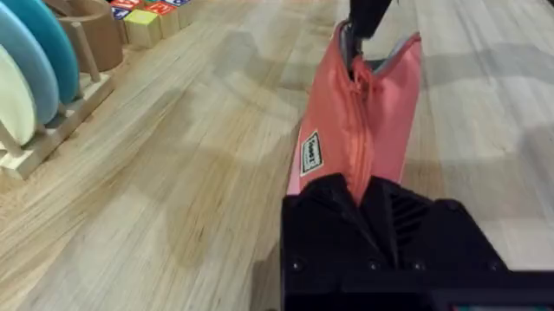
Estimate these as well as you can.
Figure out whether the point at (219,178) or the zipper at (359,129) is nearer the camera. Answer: The zipper at (359,129).
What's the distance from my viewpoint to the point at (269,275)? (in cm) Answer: ~21.7 cm.
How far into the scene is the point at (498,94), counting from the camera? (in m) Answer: ~0.415 m.
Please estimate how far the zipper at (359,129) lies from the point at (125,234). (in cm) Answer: ~17.6 cm.
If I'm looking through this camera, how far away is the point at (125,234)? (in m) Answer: ~0.223 m.
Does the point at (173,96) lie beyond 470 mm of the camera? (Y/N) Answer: N.
